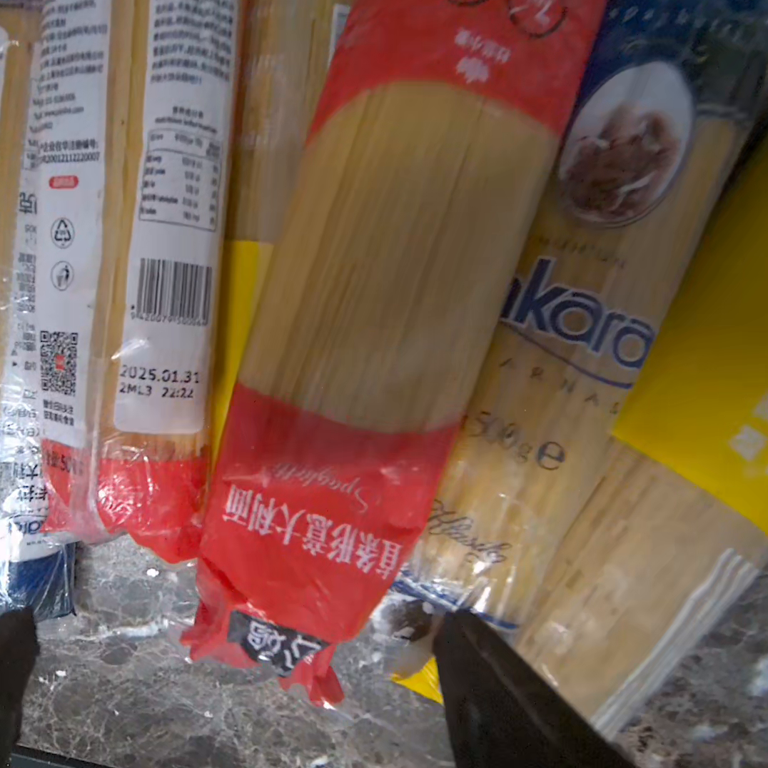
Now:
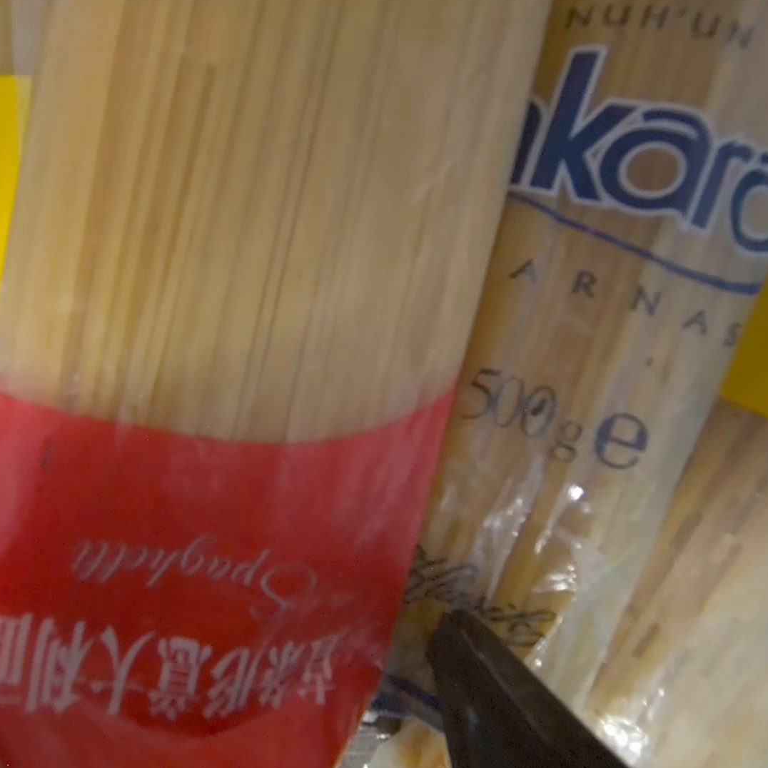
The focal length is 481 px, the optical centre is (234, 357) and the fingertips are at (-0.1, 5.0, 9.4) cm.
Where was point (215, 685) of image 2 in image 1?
[334, 541]
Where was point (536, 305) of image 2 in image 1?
[512, 381]
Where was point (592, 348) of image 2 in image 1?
[537, 406]
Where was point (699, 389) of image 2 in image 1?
[594, 433]
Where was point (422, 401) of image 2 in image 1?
[446, 420]
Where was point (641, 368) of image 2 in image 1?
[563, 419]
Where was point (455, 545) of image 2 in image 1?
[461, 505]
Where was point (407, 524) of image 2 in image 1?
[431, 479]
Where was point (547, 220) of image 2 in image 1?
[520, 338]
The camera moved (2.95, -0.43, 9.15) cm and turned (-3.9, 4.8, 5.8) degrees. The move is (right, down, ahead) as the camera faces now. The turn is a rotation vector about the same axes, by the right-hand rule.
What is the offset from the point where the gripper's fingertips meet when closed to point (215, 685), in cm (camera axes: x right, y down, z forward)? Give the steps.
In image 1: (334, 541)
Lens distortion: small
Without the rotation = (334, 541) rotated by (3.9, -4.8, -5.8) degrees = (307, 493)
Shift in y = 493 - 685 = -192 px
Pixels from centre = 493 - 357 = 136 px
Depth = (focal length * move down - pixels from centre * move ahead) / shift = (481 * (-0.43) - 136 * 9.15) / (-192) = (-206.83 - 1244.4) / (-192) = -1451.23 / (-192) = 7.6 cm
Right of the camera ≈ -0.3 cm
Down from the camera ≈ 4.8 cm
Offset = (right, down, depth) - fingertips = (-0.3, 4.8, 7.6) - (-0.1, 5.0, 9.4) = (-0.2, -0.2, -1.8) cm
Between the fingers? maybe
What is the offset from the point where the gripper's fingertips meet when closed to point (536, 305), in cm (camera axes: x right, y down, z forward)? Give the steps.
In image 1: (512, 381)
Lens distortion: small
Without the rotation = (512, 381) rotated by (3.9, -4.8, -5.8) degrees = (460, 323)
Shift in x = 460 - 536 = -76 px
Pixels from centre = 460 - 234 = 226 px
Depth = (focal length * move right - pixels from centre * move ahead) / shift = (481 * 2.95 - 226 * 9.15) / (-76) = (1418.95 - 2067.9) / (-76) = -648.95 / (-76) = 8.5 cm
Right of the camera = (x - centre x) * depth / focal length = (536 - 234) * 8.5 / 481 = 5.3 cm
Down from the camera = (y - centre y) * depth / focal length = (305 - 357) * 8.5 / 481 = -0.9 cm
Offset = (right, down, depth) - fingertips = (5.3, -0.9, 8.5) - (-0.1, 5.0, 9.4) = (5.4, -5.9, -0.9) cm
Between the fingers? no
